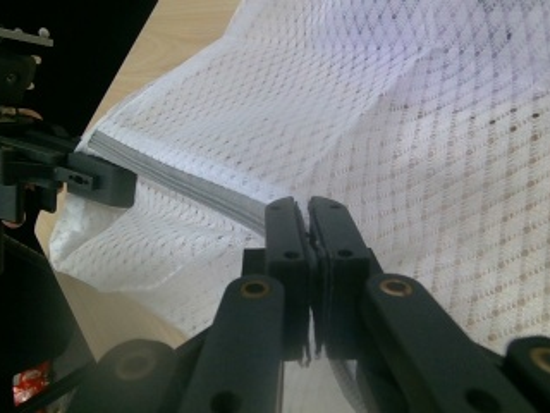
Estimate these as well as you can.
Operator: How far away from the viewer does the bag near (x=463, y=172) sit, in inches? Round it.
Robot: 6in, roughly.
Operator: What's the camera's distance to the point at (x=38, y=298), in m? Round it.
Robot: Looks like 1.07m.
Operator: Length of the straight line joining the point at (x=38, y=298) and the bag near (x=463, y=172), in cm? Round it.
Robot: Roughly 123cm.
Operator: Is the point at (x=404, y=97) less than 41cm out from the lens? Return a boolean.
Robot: True
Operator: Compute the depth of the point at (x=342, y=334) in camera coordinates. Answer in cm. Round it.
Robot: About 8cm.
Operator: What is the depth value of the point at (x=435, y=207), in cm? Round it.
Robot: Its depth is about 15cm.
